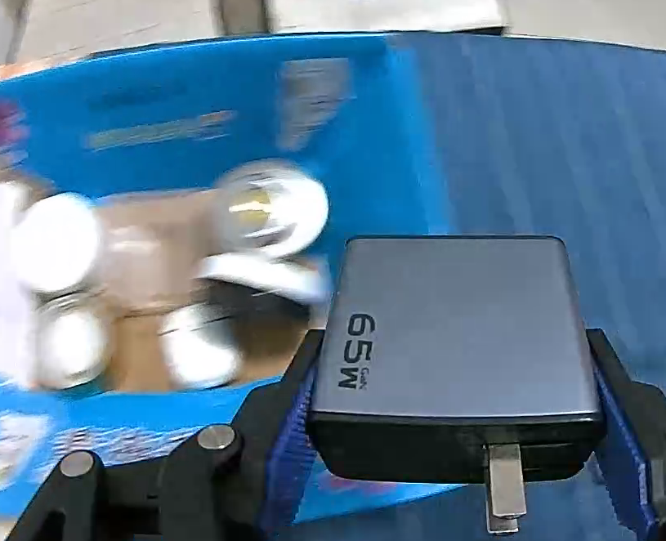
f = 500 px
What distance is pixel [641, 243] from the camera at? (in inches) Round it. 15 inches, roughly.
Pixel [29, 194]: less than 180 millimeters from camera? no
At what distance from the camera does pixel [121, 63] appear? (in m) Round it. Close to 0.27 meters.
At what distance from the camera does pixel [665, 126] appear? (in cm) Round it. I'd estimate 40 centimeters.
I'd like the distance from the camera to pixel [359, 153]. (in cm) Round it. Roughly 31 centimeters.
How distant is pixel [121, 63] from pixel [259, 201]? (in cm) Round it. roughly 12 centimeters
